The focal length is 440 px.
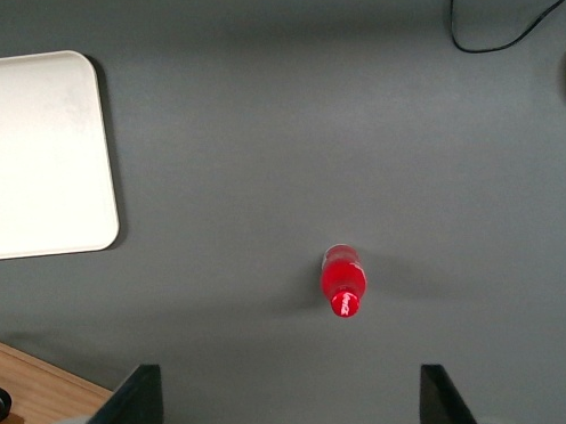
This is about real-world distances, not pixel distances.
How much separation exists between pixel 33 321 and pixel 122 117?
1.064ft

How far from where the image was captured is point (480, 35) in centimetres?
55.4

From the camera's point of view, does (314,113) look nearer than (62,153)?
Yes

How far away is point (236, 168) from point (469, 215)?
322 mm

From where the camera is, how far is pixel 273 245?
60.9 centimetres

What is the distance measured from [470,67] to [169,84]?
397mm

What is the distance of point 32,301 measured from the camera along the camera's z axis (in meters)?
0.65

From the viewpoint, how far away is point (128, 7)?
0.59 metres

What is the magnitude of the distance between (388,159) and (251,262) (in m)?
0.23

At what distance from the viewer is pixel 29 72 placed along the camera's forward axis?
0.62m

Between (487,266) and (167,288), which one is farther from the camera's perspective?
(167,288)

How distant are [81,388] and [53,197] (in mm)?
273

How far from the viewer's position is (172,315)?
2.079ft

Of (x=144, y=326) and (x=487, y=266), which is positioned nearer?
(x=487, y=266)

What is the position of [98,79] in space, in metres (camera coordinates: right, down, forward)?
(-0.245, -0.178, 0.607)

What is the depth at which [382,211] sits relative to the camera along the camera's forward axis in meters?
0.59

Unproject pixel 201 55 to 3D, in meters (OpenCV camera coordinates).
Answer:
(-0.106, -0.207, 0.591)

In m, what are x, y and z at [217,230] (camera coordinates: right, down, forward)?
(-0.089, 0.026, 0.615)

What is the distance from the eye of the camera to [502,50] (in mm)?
553

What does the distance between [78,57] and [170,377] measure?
0.46 meters

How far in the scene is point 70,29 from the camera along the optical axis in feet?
1.98
